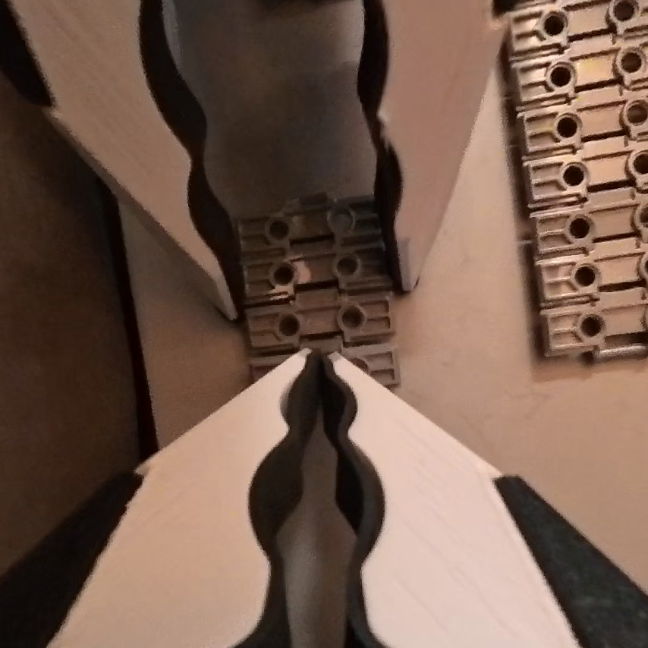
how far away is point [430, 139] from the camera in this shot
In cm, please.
12.4cm
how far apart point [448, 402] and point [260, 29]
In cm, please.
10.9cm
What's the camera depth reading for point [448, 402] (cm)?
15.7cm
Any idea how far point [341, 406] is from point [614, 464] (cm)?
7.9cm
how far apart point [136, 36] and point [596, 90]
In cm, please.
10.7cm
